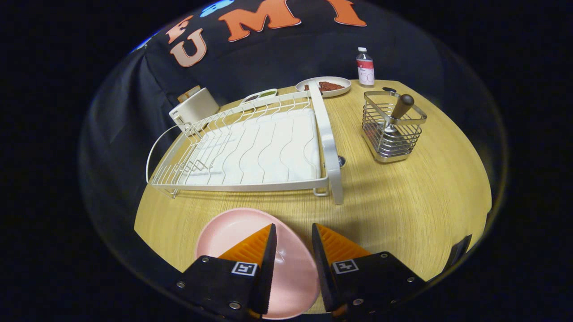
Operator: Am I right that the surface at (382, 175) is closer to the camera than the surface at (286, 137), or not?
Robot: yes
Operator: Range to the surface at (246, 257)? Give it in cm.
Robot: about 8.1 cm
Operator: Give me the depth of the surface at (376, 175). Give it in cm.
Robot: about 19.3 cm
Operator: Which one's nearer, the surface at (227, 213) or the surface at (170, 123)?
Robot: the surface at (227, 213)
